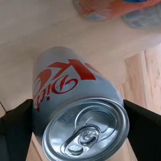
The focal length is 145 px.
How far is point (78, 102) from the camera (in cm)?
7.6
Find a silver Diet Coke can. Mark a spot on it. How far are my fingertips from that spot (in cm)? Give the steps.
Where the fingertips would meet: pixel (81, 105), depth ~ 10.9 cm
Silver Diet Coke can: pixel (75, 89), depth ~ 8.0 cm
Forward = object depth - fingertip depth = 8.0 - 10.9 = -2.9 cm
Right of the fingertips ~ -0.6 cm
Down from the fingertips ~ -1.4 cm
Straight-line distance = sqrt(forward**2 + right**2 + down**2) = sqrt((-2.9)**2 + (-0.6)**2 + (-1.4)**2) = 3.3 cm
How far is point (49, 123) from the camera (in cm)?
7.6
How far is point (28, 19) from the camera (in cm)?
19.2
